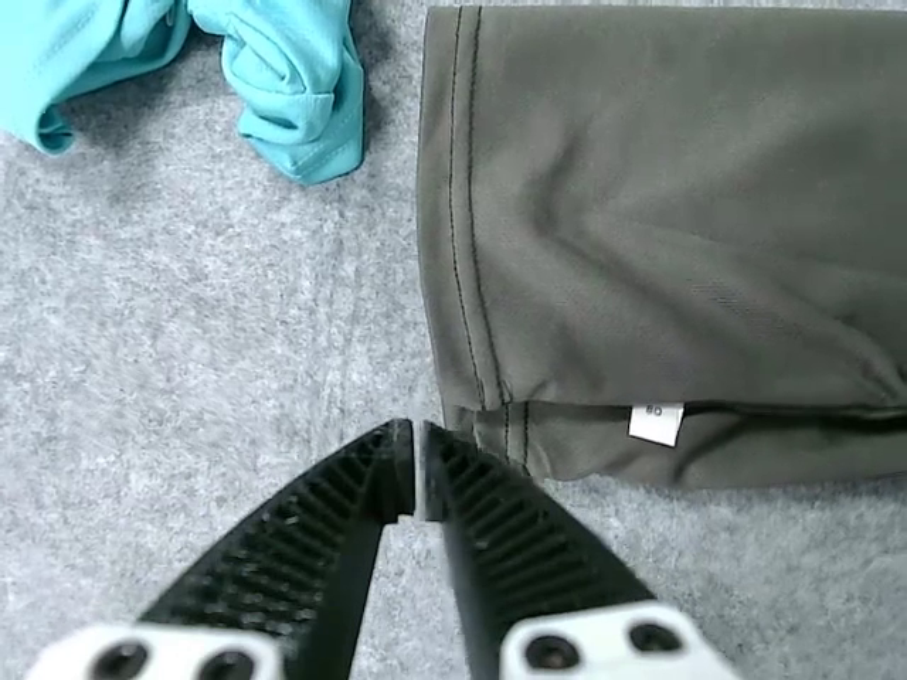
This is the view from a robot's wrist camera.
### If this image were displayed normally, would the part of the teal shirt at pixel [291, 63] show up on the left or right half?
Left.

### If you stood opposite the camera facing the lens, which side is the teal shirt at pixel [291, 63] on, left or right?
Right.

